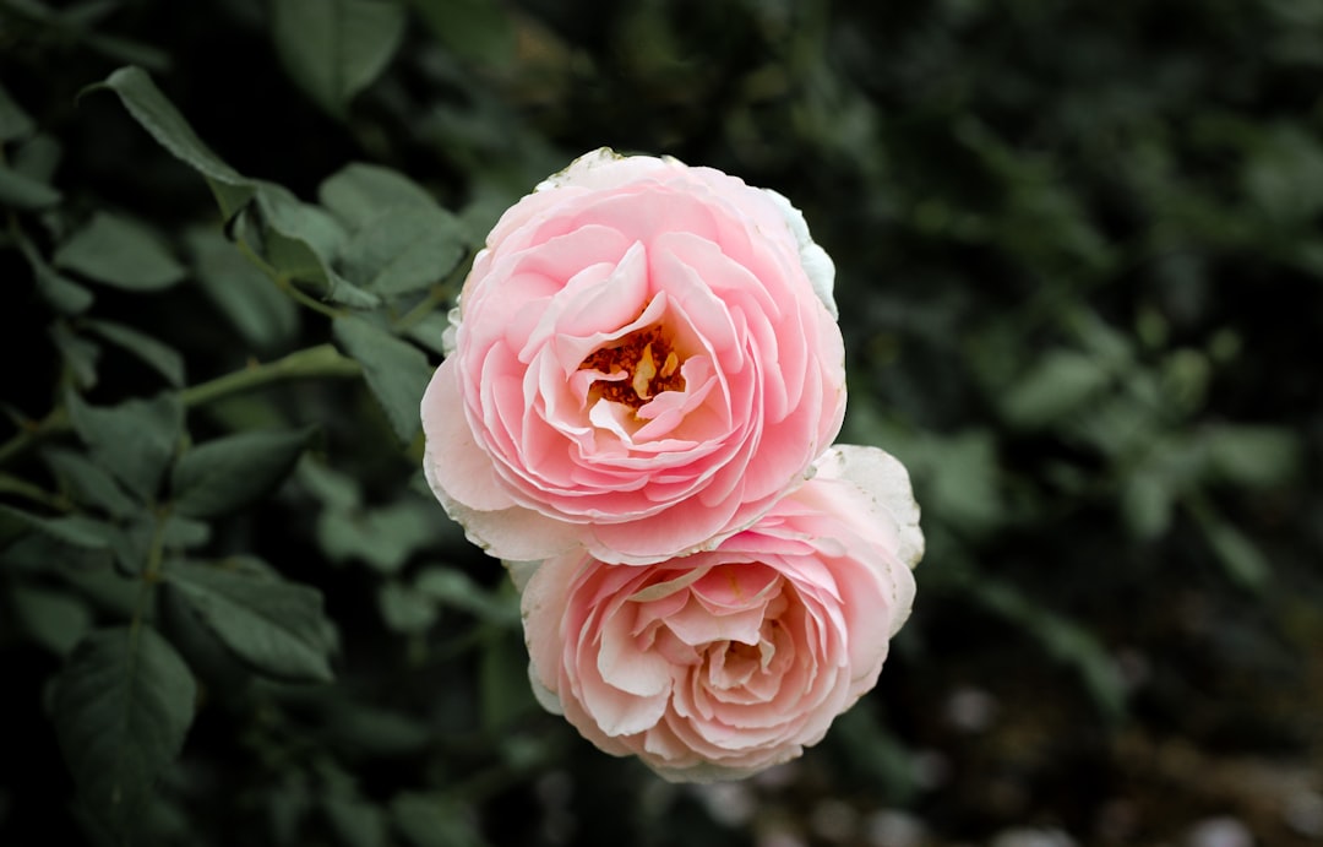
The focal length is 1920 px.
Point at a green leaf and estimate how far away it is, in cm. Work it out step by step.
Location: (121, 717)
Opposite edges: (112, 829), (132, 628)
Span in the image = √((132 - 112)² + (829 - 628)²) = 202 px
Real span ≈ 4.5 cm
Depth = focal length × real span / span in the image = 1920 × 4.5 / 202 = 42.8 cm
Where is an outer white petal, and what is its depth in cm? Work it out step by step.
Location: (810, 253)
Opposite edges: (769, 188), (839, 316)
Span in the image = √((839 - 769)² + (316 - 188)²) = 146 px
Real span ≈ 3.0 cm
Depth = focal length × real span / span in the image = 1920 × 3.0 / 146 = 39.5 cm
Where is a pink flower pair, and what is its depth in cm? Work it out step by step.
Location: (671, 467)
Opposite edges: (576, 161), (761, 764)
Span in the image = √((761 - 576)² + (764 - 161)²) = 631 px
Real span ≈ 12.5 cm
Depth = focal length × real span / span in the image = 1920 × 12.5 / 631 = 38.0 cm
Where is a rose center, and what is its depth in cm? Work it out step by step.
Location: (635, 368)
Opposite edges: (580, 369), (679, 359)
Span in the image = √((679 - 580)² + (369 - 359)²) = 100 px
Real span ≈ 2.0 cm
Depth = focal length × real span / span in the image = 1920 × 2.0 / 100 = 38.4 cm
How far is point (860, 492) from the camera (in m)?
0.399
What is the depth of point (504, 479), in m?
0.369
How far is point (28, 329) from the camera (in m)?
0.517
